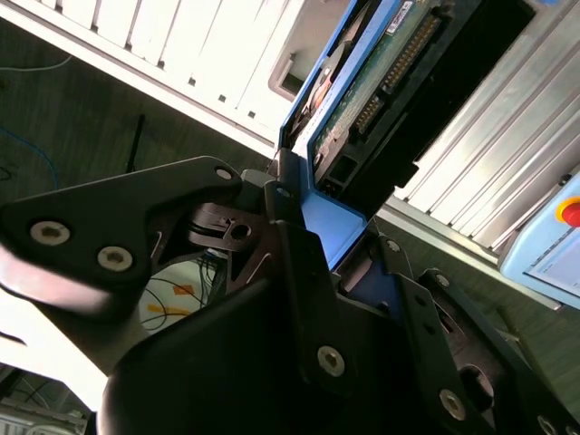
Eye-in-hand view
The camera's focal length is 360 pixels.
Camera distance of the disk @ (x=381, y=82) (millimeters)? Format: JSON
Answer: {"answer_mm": 115}
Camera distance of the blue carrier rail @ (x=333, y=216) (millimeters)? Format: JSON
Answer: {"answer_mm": 129}
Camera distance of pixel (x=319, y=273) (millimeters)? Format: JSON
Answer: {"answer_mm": 87}
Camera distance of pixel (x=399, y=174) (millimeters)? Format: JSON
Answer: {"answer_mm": 124}
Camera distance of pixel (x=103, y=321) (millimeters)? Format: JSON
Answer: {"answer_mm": 67}
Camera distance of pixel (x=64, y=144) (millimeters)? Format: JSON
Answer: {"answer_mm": 1356}
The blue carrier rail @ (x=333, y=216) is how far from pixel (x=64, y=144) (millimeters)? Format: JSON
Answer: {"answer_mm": 1529}
